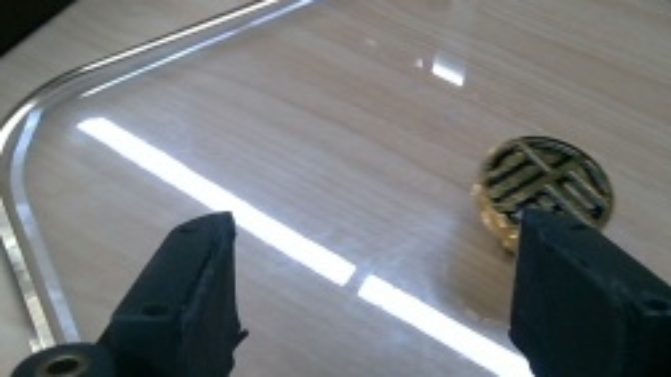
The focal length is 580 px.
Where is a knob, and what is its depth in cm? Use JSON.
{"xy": [541, 188], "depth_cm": 14.0}
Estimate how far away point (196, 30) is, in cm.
21.4
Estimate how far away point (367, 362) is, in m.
0.147
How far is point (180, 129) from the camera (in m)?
0.189
